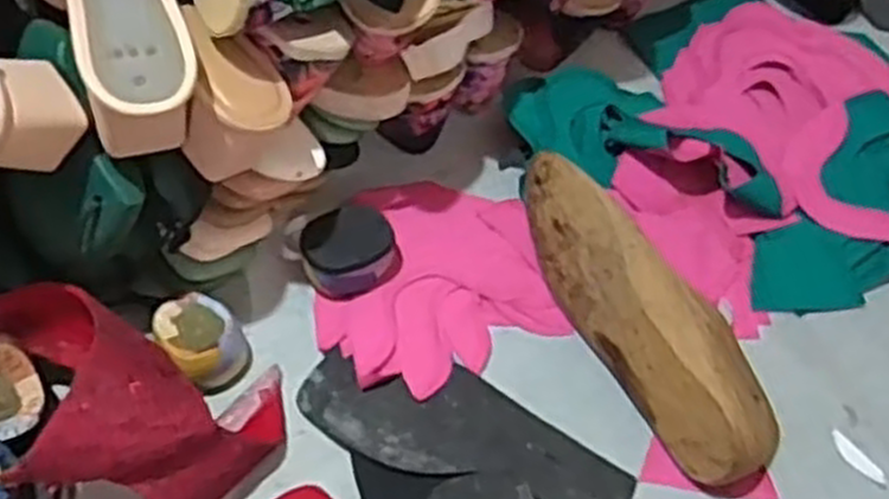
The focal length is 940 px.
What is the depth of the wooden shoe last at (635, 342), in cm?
61.2
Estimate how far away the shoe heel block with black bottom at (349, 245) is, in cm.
63.5
